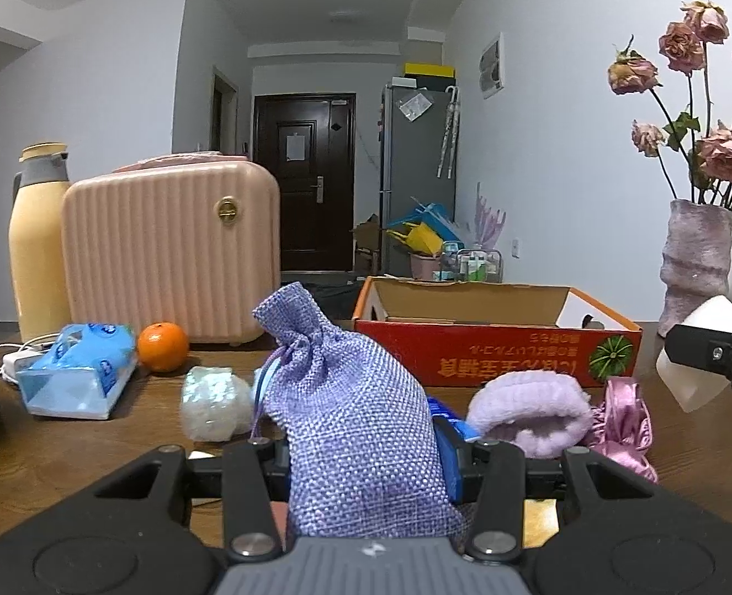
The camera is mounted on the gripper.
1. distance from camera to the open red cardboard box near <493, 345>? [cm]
about 40.4 cm
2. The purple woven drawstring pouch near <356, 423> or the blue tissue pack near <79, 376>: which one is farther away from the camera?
the blue tissue pack
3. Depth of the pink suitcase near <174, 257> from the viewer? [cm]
about 47.1 cm
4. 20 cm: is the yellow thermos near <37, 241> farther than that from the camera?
yes
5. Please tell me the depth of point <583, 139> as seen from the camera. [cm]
about 122.8 cm
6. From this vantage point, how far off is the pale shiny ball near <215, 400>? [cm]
about 29.2 cm
